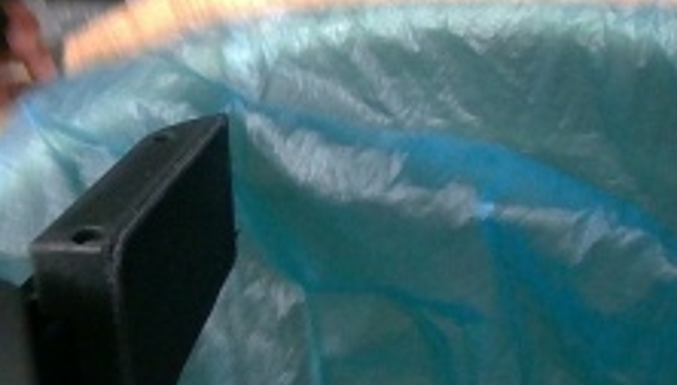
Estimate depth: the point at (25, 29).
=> 32.1 cm
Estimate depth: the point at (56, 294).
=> 7.1 cm
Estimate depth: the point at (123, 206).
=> 7.7 cm
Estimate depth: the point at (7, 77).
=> 32.0 cm
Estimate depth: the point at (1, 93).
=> 31.7 cm
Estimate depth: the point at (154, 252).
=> 7.8 cm
